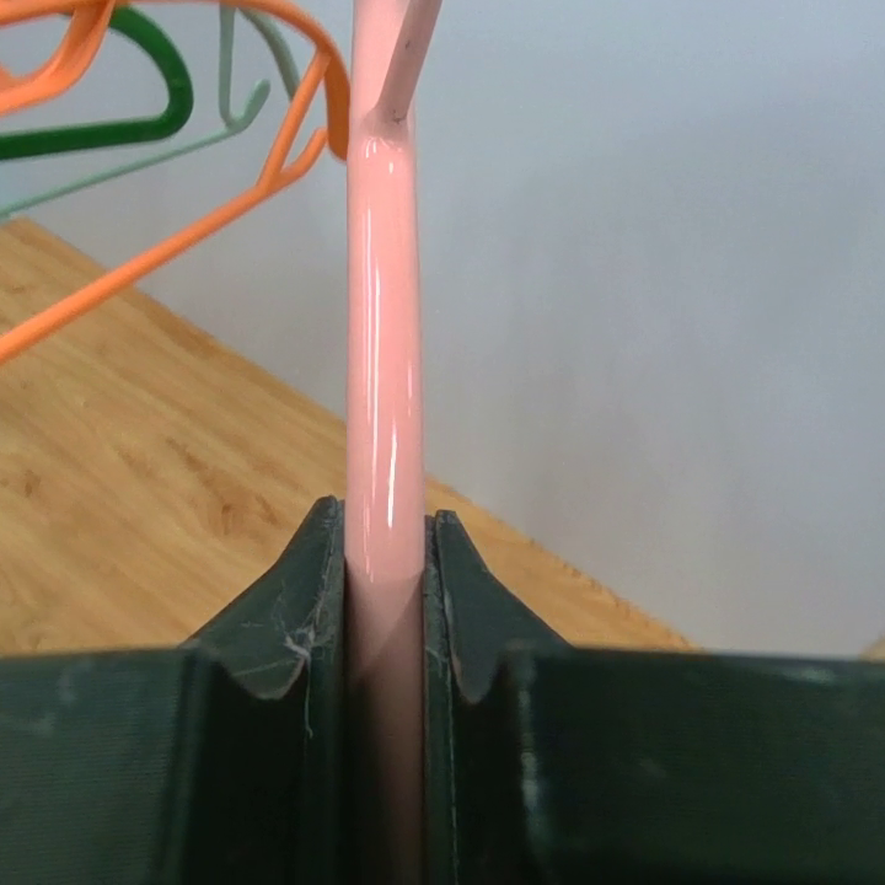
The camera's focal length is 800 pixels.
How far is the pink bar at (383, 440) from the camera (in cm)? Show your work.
Physical size ≈ 1.1 cm
Edges: (347, 440), (421, 441)
Size in the image = √((421 - 347)² + (441 - 440)²) = 74 px
Depth = focal length × physical size / size in the image = 800 × 1.1 / 74 = 11.9 cm
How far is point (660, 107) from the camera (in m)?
0.46
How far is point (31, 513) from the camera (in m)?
0.62
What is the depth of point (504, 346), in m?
0.62
